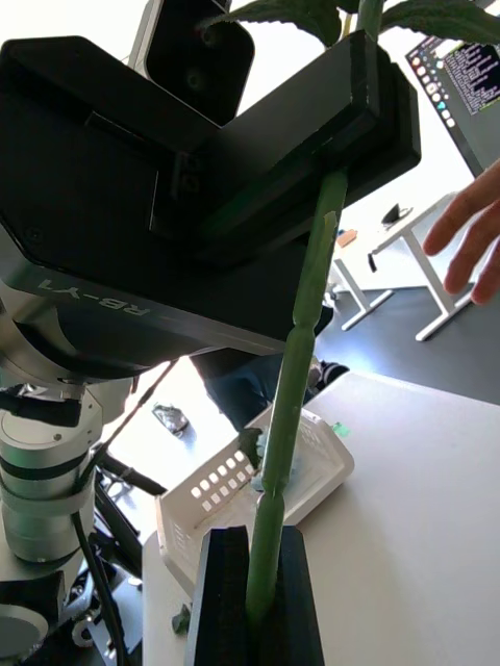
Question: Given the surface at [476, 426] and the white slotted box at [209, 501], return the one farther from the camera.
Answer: The white slotted box at [209, 501]

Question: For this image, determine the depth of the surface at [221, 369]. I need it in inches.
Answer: 53.2 inches

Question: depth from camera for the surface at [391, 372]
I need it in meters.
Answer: 2.617 meters

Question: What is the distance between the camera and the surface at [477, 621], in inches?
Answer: 17.0 inches

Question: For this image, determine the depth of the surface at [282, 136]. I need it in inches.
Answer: 3.5 inches

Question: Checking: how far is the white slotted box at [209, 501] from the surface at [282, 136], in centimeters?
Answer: 94.2 centimeters

